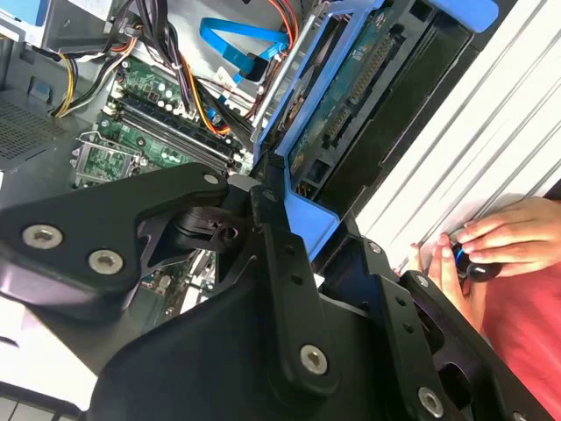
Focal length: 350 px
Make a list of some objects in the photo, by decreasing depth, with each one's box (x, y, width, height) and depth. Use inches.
1. green motherboard: [129, 252, 85, 80], 18.5 in
2. green motherboard: [74, 57, 177, 131], 15.5 in

